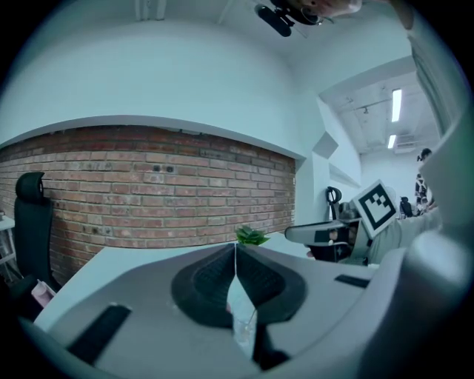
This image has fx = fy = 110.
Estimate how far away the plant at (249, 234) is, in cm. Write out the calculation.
Actual span: about 13.2 cm
Edge pixels: (236, 234), (265, 236)
Apparent span = sqrt((265 - 236)^2 + (236 - 234)^2) = 29 px
Depth = focal length * actual span / apparent span = 110 * 13.2 / 29 = 50.1 cm
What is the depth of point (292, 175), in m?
1.015
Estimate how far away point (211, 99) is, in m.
0.524
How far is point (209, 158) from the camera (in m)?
0.657
